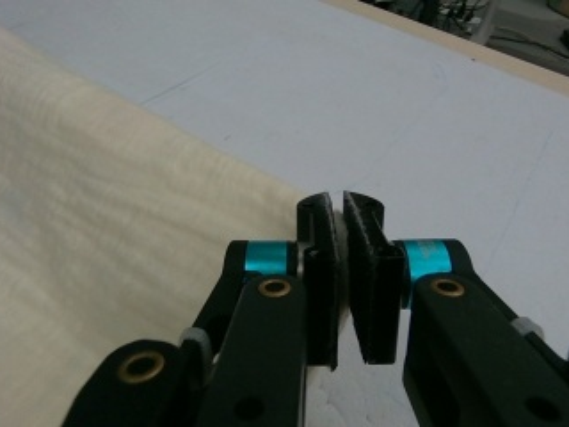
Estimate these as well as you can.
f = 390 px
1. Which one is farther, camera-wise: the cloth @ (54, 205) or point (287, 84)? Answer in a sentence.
Of the cloth @ (54, 205) and point (287, 84), the more remote from the camera is point (287, 84).
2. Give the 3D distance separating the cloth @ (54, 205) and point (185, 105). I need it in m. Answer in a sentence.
Measured in 3D, the distance from the cloth @ (54, 205) to point (185, 105) is 0.103 m.
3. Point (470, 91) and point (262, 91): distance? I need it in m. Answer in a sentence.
Measured in 3D, the distance from point (470, 91) to point (262, 91) is 0.140 m.
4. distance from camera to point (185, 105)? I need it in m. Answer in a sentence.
Point (185, 105) is at a depth of 0.233 m.
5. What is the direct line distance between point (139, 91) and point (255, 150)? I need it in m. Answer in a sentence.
Point (139, 91) and point (255, 150) sit about 0.089 m from each other.
